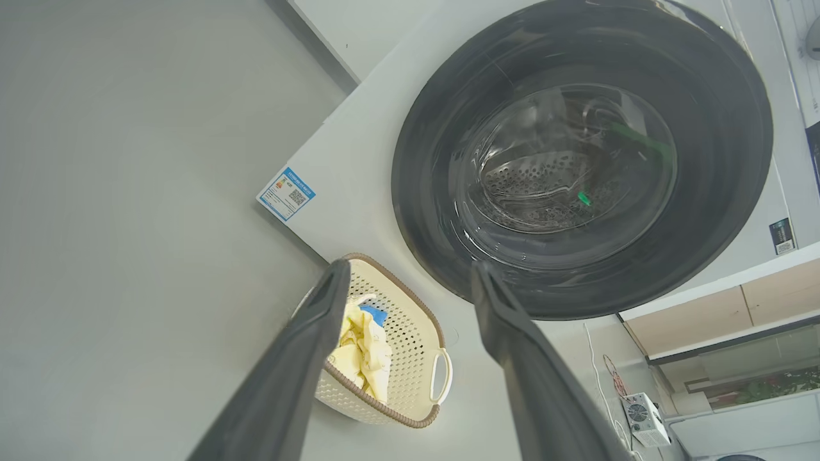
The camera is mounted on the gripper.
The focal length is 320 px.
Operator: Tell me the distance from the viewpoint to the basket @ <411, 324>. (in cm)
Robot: 65.1
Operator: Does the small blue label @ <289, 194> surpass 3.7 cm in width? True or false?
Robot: True.
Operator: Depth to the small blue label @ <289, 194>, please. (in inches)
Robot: 22.2
